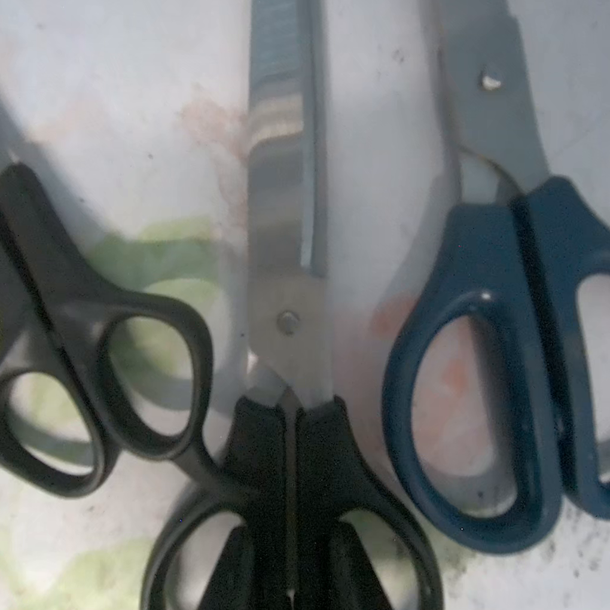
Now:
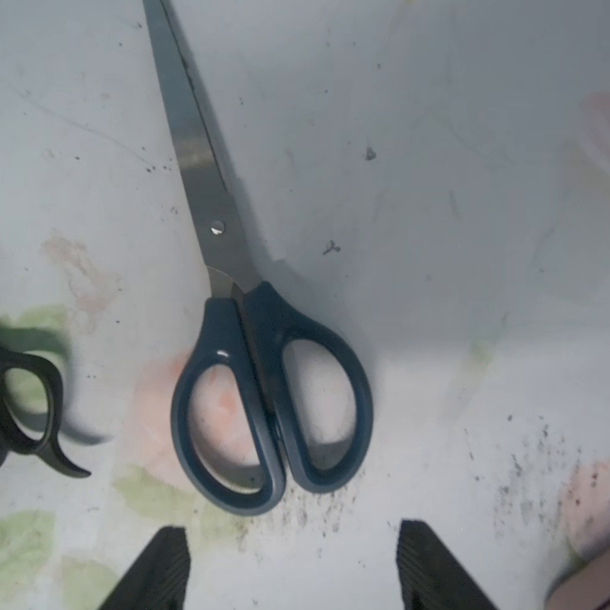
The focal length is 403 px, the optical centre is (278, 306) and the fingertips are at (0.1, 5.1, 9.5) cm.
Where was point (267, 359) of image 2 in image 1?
[559, 308]
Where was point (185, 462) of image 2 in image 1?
[411, 473]
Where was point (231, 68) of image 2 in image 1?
out of view
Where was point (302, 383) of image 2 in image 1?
[587, 346]
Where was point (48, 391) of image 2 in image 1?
[195, 355]
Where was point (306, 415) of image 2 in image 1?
[593, 399]
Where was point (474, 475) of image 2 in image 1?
out of view
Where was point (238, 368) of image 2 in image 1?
[516, 322]
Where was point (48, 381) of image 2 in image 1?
[194, 338]
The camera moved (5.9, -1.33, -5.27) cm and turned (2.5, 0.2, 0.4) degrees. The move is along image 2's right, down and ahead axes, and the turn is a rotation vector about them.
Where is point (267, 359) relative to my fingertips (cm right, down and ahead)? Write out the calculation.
Same point in image 1: (559, 308)
Lens distortion: small
Without the rotation = (559, 308) rotated by (-2.5, -0.2, -0.4) degrees = (557, 324)
Shift in x = 557 - 267 = 290 px
Pixels from centre = 557 - 278 = 279 px
Depth = (focal length · move right - pixels from centre · move ahead) / shift = (403 · 5.9 - 279 · (-5.27)) / 290 = (2377.7 - (-1470.33)) / 290 = 3848.03 / 290 = 13.3 cm
Right of the camera ≈ -0.4 cm
Down from the camera ≈ 1.6 cm
Offset = (right, down, depth) - fingertips = (-0.4, 1.6, 13.3) - (0.1, 5.1, 9.5) = (-0.5, -3.5, 3.8) cm
Would closing now pinch that exact spot? no
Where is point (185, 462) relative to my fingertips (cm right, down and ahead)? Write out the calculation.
Same point in image 1: (411, 473)
Lens distortion: small
Without the rotation = (411, 473) rotated by (-2.5, -0.2, -0.4) degrees = (413, 493)
Shift in x = 413 - 185 = 228 px
Pixels from centre = 413 - 278 = 135 px
Depth = (focal length · move right - pixels from centre · move ahead) / shift = (403 · 5.9 - 135 · (-5.27)) / 228 = (2377.7 - (-711.45)) / 228 = 3089.15 / 228 = 13.5 cm
Right of the camera ≈ -3.1 cm
Down from the camera ≈ 4.9 cm
Offset = (right, down, depth) - fingertips = (-3.1, 4.9, 13.5) - (0.1, 5.1, 9.5) = (-3.2, -0.2, 4.0) cm
Would closing now pinch that exact spot? no
